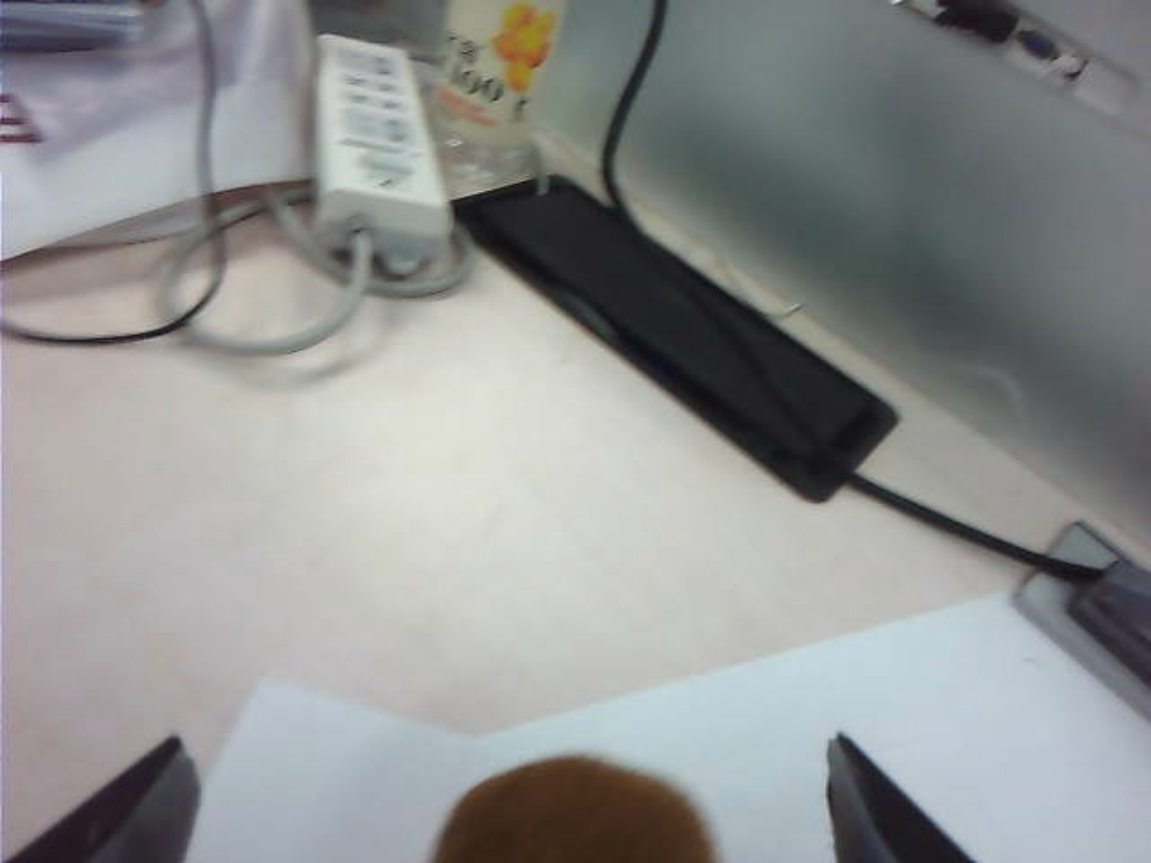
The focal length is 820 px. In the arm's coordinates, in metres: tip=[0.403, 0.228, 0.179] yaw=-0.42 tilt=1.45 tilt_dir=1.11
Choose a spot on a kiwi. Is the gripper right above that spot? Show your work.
Kiwi: at (572, 815)
Going straight down, the gripper lands: below the image
Error right in the image ≈ 0.024 m
Error up in the image ≈ 0.020 m
Image right, in the arm's axes = (cos(yaw), sin(yaw)) = (cos(-0.42), sin(-0.42)) = (0.913, -0.408)
Image up, in the arm's axes = (-sin(yaw), cos(yaw)) = (0.408, 0.913)
Move = error right × image right + error up × image up = 0.024 × (0.913, -0.408) + 0.020 × (0.408, 0.913) = (0.030, 0.008) m
Goal = tip + move = (0.403, 0.228) + (0.030, 0.008) = (0.433, 0.236) m
Distance to move = √(0.030² + 0.008²) = 0.031 m
Lined up (within 0.02 m)? 0.031 ≥ 0.02, so no
